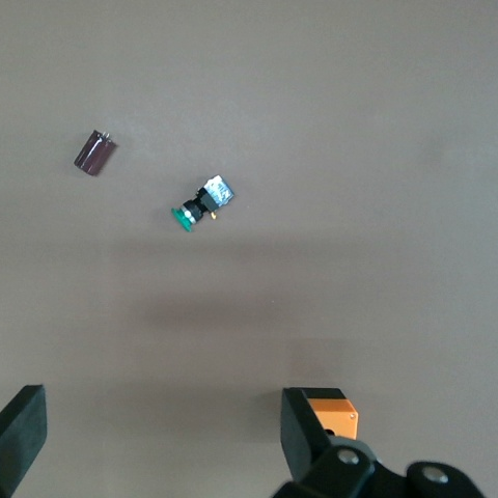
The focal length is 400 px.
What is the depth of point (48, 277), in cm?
55.3
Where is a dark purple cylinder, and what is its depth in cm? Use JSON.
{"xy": [100, 145], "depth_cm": 50.1}
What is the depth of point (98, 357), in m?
0.573
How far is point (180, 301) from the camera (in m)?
0.558
